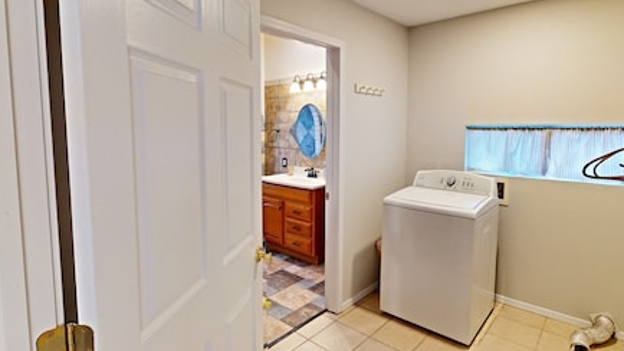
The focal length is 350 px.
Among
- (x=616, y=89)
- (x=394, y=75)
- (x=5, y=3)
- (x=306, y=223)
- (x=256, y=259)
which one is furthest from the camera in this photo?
(x=306, y=223)

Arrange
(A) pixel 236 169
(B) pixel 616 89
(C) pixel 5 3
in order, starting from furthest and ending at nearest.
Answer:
1. (B) pixel 616 89
2. (A) pixel 236 169
3. (C) pixel 5 3

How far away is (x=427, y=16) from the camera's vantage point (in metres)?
2.71

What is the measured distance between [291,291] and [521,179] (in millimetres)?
2051

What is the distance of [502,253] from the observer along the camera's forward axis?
2680mm

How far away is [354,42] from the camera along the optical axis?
2520 millimetres

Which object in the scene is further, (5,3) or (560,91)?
(560,91)

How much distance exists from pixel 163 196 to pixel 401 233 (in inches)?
77.0

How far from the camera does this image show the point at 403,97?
3068 millimetres

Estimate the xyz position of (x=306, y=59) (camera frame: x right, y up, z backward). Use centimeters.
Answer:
(-4, 129, -378)

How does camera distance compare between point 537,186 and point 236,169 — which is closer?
point 236,169

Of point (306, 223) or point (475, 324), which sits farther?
point (306, 223)

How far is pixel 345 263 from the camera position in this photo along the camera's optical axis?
270 centimetres

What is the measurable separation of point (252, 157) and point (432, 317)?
5.90ft

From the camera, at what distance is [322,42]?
227 cm

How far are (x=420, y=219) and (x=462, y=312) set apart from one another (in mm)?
630

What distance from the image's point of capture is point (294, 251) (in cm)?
368

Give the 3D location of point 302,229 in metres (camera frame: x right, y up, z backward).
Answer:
(-0.08, -0.53, -3.52)

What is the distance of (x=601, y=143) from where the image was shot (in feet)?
7.28

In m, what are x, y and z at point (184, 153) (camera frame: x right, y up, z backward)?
(-0.31, 0.06, -0.85)

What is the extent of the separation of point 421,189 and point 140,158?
7.79 feet

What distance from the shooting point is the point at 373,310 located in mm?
2735

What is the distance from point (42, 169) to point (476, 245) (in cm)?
224
